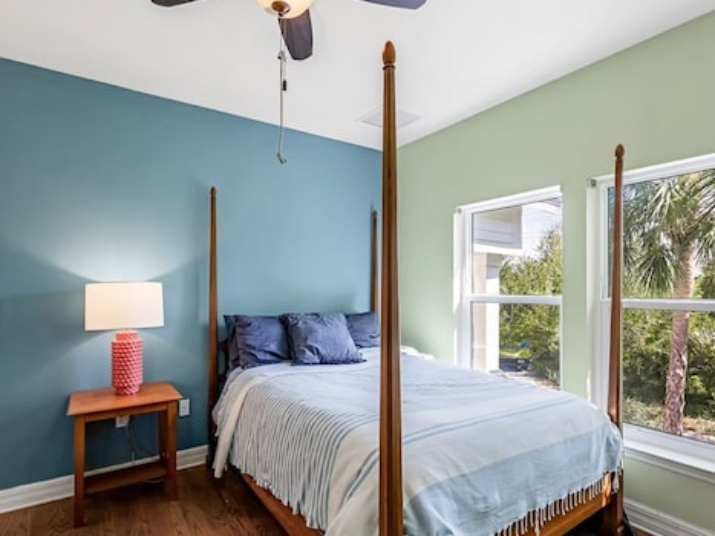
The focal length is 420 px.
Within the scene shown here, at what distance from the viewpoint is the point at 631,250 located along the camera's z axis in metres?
2.45

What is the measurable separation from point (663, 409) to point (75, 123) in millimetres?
3797

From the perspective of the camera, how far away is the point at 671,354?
2.24m

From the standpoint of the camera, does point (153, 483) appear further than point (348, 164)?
No

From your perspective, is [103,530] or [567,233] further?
[567,233]

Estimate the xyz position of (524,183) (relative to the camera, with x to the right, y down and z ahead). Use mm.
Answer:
(1133, -570, 2900)

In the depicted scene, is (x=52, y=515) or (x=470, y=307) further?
(x=470, y=307)

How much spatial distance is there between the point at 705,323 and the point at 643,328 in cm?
28

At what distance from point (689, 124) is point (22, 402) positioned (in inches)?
153

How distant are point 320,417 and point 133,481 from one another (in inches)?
54.5

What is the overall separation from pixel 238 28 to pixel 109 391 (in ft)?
7.17

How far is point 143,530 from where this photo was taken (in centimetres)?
214

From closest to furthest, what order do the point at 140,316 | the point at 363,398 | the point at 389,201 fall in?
the point at 389,201 → the point at 363,398 → the point at 140,316

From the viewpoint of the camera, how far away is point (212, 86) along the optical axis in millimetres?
2817

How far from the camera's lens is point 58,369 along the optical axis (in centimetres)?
254

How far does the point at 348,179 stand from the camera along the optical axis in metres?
3.82

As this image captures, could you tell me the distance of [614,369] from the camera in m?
2.07

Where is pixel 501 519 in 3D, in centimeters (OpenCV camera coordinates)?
(52, 91, 149)

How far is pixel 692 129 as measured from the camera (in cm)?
210

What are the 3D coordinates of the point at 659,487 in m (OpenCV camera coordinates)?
(1.54, 1.12, 2.10)

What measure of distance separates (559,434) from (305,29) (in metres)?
1.97

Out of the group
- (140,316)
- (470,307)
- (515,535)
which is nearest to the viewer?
(515,535)

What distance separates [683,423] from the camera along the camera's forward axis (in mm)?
2186
